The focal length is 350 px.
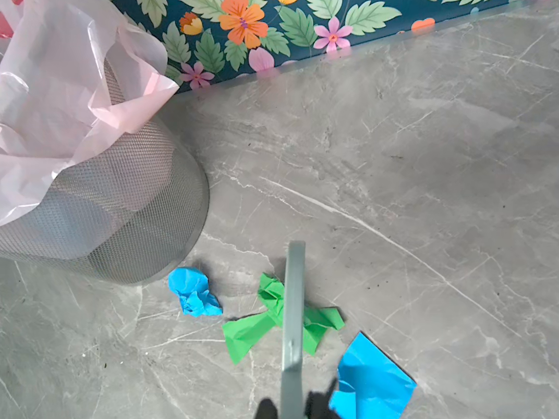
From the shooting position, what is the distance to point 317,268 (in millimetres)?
416

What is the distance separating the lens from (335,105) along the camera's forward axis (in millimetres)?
500

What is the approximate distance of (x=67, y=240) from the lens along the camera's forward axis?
376 mm

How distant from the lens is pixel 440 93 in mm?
448

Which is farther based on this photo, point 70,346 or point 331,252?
point 70,346

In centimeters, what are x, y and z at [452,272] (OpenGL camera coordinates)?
(18.0, -6.2, -36.3)

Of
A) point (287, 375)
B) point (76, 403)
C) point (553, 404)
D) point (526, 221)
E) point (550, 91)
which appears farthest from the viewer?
point (76, 403)

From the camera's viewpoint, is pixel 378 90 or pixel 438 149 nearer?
pixel 438 149

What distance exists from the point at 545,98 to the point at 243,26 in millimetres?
408

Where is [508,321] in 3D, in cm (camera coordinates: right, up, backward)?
(21.7, -10.0, -32.9)

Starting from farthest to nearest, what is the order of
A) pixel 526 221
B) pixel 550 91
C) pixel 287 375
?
pixel 550 91 > pixel 526 221 > pixel 287 375

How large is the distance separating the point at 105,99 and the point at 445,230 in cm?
35.6

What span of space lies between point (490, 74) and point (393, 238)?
23.1 cm

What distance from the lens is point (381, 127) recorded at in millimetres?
459

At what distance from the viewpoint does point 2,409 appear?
1.660 ft

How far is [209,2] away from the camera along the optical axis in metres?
0.509

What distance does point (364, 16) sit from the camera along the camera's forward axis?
0.513 m

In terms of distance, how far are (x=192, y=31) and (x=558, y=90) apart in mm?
493

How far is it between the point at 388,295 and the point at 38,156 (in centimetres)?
34.3

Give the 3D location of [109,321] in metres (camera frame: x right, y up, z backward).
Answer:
(-0.240, -0.149, -0.497)

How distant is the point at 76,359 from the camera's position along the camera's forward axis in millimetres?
492

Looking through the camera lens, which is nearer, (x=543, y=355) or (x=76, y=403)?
(x=543, y=355)

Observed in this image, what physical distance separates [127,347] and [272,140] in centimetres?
33.5
